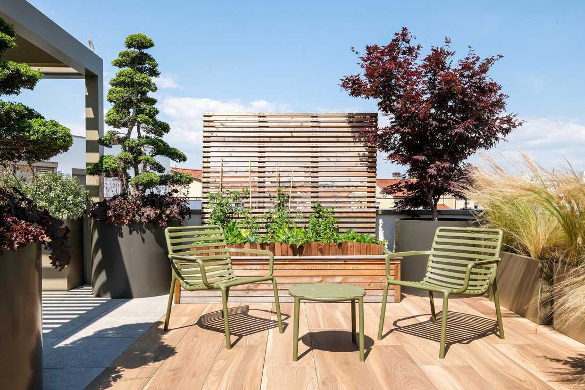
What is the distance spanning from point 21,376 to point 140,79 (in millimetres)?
3506

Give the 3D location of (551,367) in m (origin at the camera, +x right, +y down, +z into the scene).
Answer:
(1.72, 1.15, 2.70)

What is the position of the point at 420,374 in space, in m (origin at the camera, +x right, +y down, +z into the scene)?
(0.81, 1.14, 2.57)

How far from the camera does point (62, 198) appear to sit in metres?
4.78

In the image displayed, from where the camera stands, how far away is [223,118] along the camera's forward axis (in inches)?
232

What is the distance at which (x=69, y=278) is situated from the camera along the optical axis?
496cm

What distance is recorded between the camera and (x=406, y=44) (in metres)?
5.04

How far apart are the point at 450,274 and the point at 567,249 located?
1.07m

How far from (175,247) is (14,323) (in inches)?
68.8

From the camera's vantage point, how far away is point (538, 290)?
3.70 metres

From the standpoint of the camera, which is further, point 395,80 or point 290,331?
point 395,80

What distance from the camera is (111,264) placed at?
451cm

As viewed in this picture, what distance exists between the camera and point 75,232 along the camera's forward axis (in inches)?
199

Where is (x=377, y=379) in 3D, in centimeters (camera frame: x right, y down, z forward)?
(53, 114, 251)

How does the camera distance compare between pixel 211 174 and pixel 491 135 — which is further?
pixel 211 174

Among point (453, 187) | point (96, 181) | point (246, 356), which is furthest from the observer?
point (96, 181)

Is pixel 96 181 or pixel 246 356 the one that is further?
pixel 96 181

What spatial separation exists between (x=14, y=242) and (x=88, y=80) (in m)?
4.24

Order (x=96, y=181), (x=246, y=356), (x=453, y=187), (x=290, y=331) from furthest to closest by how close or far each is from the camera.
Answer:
(x=96, y=181) > (x=453, y=187) > (x=290, y=331) > (x=246, y=356)

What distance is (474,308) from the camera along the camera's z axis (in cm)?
429

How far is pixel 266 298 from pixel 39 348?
8.34 feet

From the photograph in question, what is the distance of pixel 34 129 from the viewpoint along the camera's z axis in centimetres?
302

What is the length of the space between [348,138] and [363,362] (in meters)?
3.69
